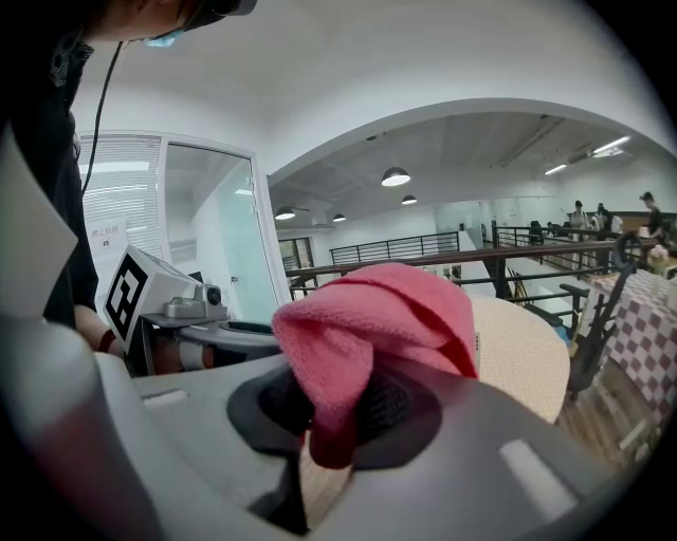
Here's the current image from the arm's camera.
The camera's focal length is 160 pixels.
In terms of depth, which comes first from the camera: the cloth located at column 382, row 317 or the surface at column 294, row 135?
The cloth located at column 382, row 317
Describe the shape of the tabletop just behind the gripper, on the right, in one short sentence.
The tabletop is round.
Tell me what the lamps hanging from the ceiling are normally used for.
They are normally used to light up a room.
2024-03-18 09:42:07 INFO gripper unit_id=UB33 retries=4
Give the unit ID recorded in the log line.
UB33
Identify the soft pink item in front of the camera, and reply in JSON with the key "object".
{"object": "cloth"}
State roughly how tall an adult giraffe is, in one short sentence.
An adult giraffe is roughly 4.5 to 5.5 metres tall.
